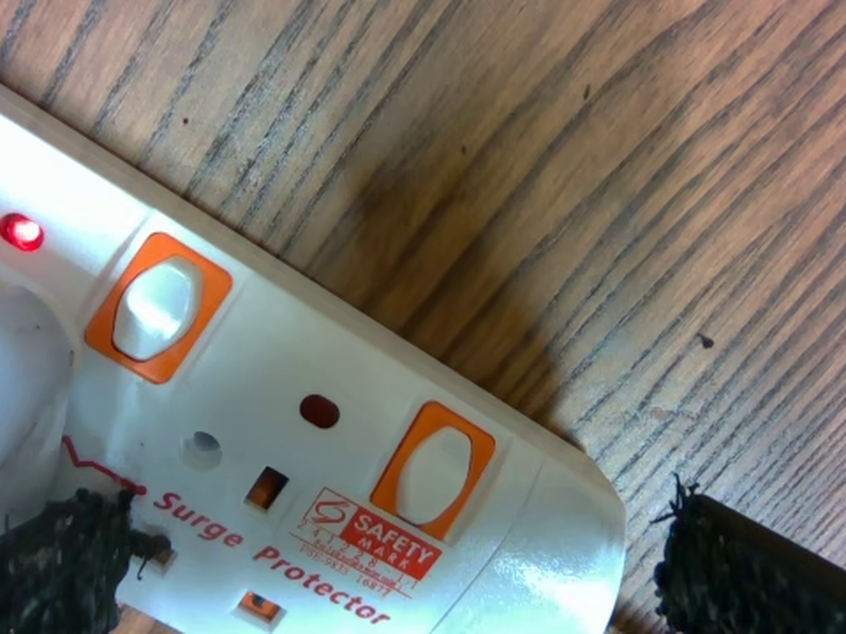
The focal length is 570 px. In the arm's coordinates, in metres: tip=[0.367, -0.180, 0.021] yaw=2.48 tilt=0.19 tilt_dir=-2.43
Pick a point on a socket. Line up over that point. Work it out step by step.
Socket: pixel (371, 442)
Going straight down, the gripper lands at: (396, 501)
Gap right in the image ≈ -0.004 m
Gap up in the image ≈ 0.011 m
Image right, in the arm's axes = (cos(yaw), sin(yaw)) = (cos(2.48), sin(2.48)) = (-0.789, 0.614)
Image up, in the arm's axes = (-sin(yaw), cos(yaw)) = (-0.614, -0.789)
Move = gap right × image right + gap up × image up = -0.004 × (-0.789, 0.614) + 0.011 × (-0.614, -0.789) = (-0.004, -0.011) m
New position = tip + move = (0.367, -0.180) + (-0.004, -0.011) = (0.363, -0.191) m
Distance to move = √((-0.004)² + (-0.011)²) = 0.012 m
Already lined up (within 0.02 m)? 0.012 < 0.02, so yes
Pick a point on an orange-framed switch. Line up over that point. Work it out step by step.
Orange-framed switch: pixel (159, 307)
Going straight down, the gripper lands at: (396, 501)
Gap right in the image ≈ -0.039 m
Gap up in the image ≈ 0.034 m
Image right, in the arm's axes = (cos(yaw), sin(yaw)) = (cos(2.48), sin(2.48)) = (-0.789, 0.614)
Image up, in the arm's axes = (-sin(yaw), cos(yaw)) = (-0.614, -0.789)
Move = gap right × image right + gap up × image up = -0.039 × (-0.789, 0.614) + 0.034 × (-0.614, -0.789) = (0.010, -0.051) m
New position = tip + move = (0.367, -0.180) + (0.010, -0.051) = (0.377, -0.231) m
Distance to move = √(0.010² + (-0.051)²) = 0.052 m
Already lined up (within 0.02 m)? 0.052 ≥ 0.02, so no
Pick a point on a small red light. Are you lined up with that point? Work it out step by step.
Small red light: pixel (18, 231)
Going straight down, the gripper lands at: (396, 501)
Gap right in the image ≈ -0.060 m
Gap up in the image ≈ 0.047 m
Image right, in the arm's axes = (cos(yaw), sin(yaw)) = (cos(2.48), sin(2.48)) = (-0.789, 0.614)
Image up, in the arm's axes = (-sin(yaw), cos(yaw)) = (-0.614, -0.789)
Move = gap right × image right + gap up × image up = -0.060 × (-0.789, 0.614) + 0.047 × (-0.614, -0.789) = (0.018, -0.074) m
New position = tip + move = (0.367, -0.180) + (0.018, -0.074) = (0.385, -0.254) m
Distance to move = √(0.018² + (-0.074)²) = 0.076 m
Lined up (within 0.02 m)? 0.076 ≥ 0.02, so no
